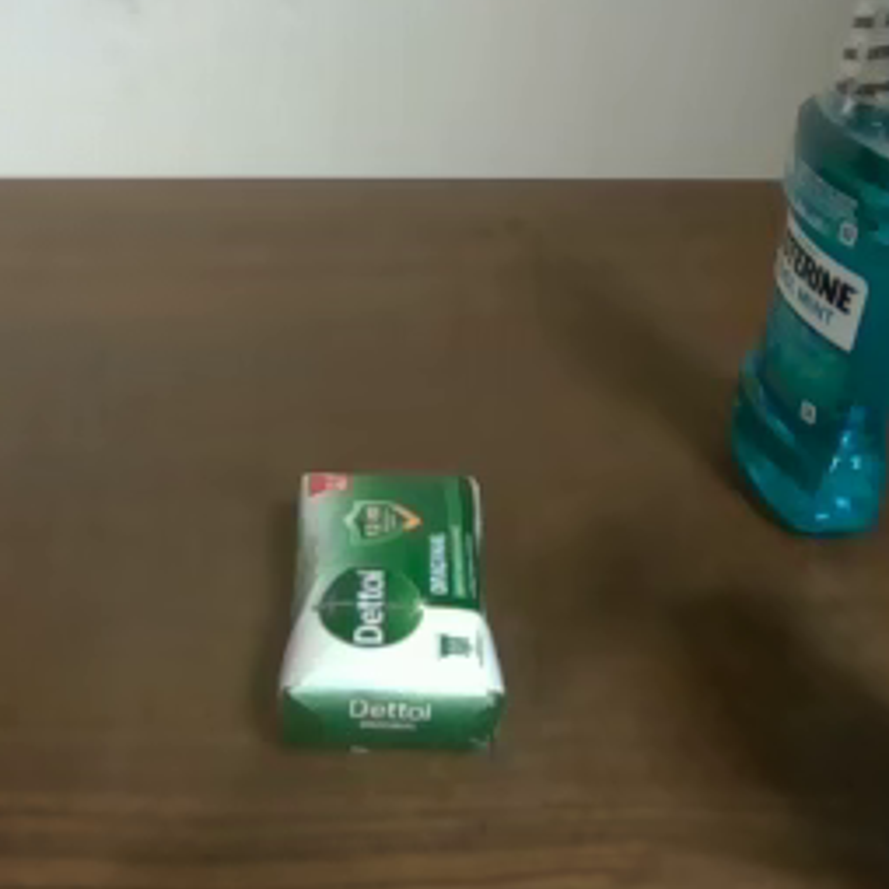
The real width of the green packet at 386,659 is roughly 49 mm.
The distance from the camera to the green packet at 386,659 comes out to 287 mm.
